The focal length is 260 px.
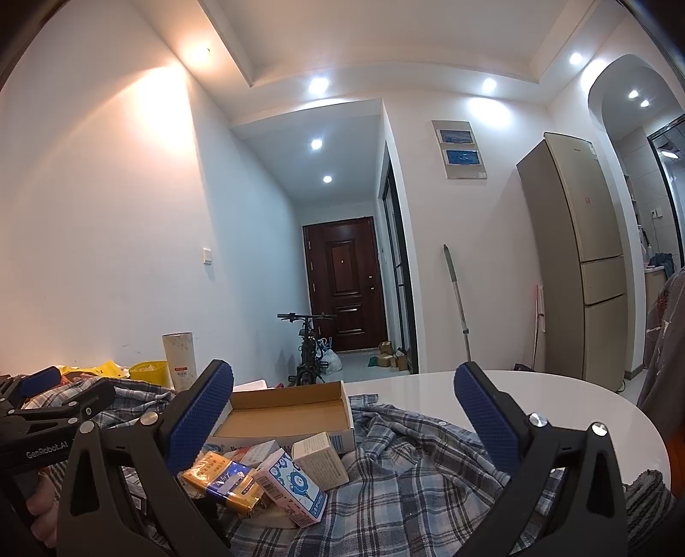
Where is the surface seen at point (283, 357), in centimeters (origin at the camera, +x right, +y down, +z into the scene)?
(-61.3, 76.0, 268.1)

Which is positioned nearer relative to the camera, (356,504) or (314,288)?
(356,504)

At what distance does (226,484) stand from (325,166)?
3.12 meters

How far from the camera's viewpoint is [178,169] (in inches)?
44.62

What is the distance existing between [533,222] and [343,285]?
10.436 feet

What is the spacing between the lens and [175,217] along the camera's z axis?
3.734 feet

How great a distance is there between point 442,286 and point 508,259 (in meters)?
0.53

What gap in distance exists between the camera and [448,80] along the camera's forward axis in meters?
1.47

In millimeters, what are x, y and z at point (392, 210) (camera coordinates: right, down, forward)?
(576, -859, 2858)

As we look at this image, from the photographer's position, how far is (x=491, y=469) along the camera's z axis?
17.9cm

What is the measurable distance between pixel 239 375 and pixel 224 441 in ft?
5.00

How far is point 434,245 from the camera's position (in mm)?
1562

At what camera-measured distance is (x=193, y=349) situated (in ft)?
1.86

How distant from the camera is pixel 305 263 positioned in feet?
14.37

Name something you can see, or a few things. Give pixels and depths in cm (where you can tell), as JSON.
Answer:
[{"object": "tall refrigerator", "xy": [577, 256]}, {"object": "white round table", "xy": [534, 403], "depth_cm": 31.8}]

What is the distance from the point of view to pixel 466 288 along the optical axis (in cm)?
152.9

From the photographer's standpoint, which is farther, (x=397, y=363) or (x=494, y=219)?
(x=397, y=363)

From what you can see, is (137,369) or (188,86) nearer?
(137,369)
